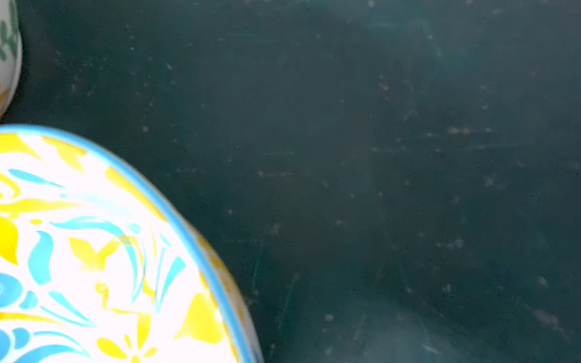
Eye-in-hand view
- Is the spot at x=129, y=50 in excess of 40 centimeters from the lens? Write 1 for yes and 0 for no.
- 0
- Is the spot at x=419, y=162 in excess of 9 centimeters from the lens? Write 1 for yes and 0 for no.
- 1
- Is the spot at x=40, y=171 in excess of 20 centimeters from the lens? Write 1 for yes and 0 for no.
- 0
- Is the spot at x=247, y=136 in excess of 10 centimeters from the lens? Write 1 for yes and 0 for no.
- 1
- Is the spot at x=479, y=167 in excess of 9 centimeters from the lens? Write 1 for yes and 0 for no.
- 1
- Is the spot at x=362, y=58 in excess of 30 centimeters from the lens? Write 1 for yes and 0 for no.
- 0
